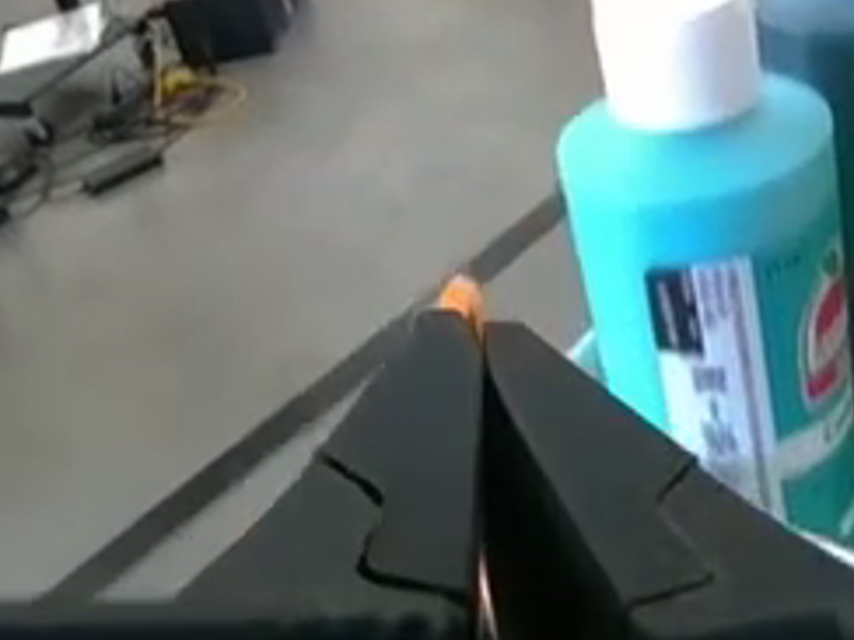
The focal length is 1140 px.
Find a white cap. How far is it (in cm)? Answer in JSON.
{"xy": [673, 5], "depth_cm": 19.0}
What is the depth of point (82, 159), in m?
2.798
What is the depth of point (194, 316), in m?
2.068
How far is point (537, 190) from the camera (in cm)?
214.6
